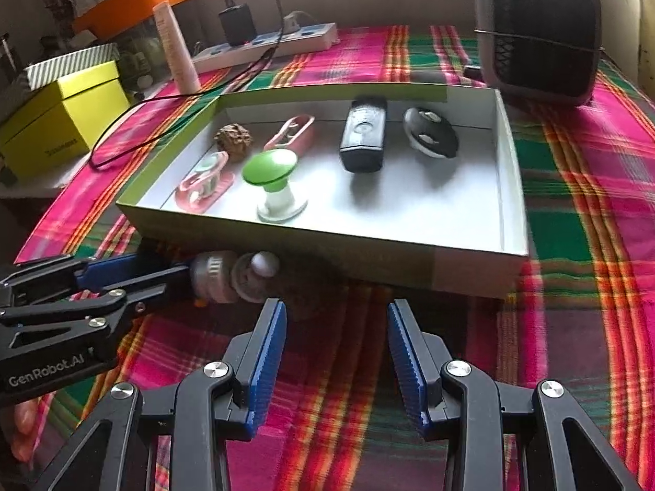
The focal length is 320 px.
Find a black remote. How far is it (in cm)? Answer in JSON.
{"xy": [363, 139], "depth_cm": 19.6}
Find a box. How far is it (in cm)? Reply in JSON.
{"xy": [424, 222], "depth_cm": 17.3}
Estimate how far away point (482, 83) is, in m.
0.272
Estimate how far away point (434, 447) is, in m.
0.100
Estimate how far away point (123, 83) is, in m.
0.519
